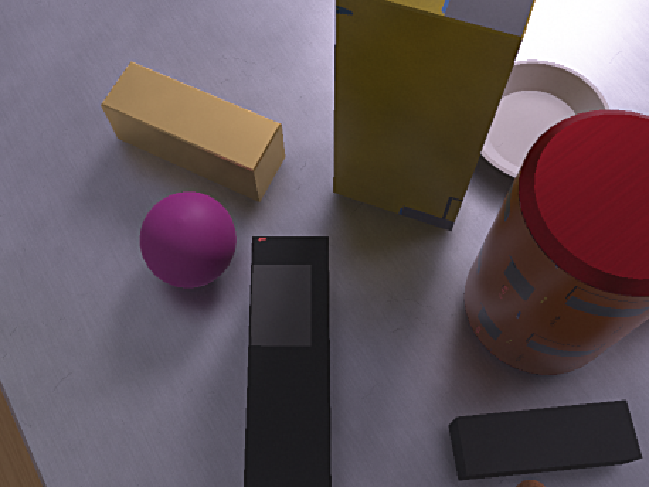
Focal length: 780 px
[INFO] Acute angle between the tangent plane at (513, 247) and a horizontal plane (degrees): 90
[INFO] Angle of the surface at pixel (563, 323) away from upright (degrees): 0
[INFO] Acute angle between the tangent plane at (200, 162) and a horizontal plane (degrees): 90
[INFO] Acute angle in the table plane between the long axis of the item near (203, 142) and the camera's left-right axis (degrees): 26
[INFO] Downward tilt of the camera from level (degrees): 69
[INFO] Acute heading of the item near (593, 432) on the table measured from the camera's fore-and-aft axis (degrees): 84
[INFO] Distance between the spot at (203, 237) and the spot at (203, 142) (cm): 5
